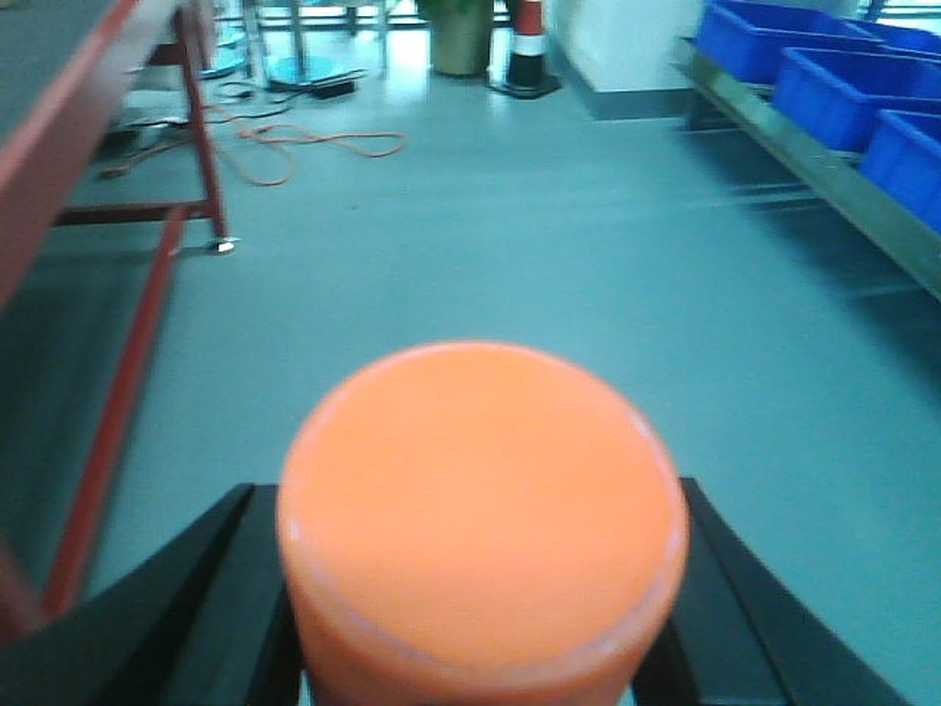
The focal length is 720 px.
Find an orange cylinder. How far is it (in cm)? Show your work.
Position in the image: (481, 486)
Edge pixels: (277, 523), (688, 523)
Apparent size = 688 - 277 = 411 px
Real size: about 4.9 cm
Distance = focal length * real size / apparent size = 720 * 4.9 / 411 = 8.6 cm
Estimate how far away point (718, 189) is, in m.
2.520
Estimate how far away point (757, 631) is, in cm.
8.5
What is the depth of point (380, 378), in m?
0.100
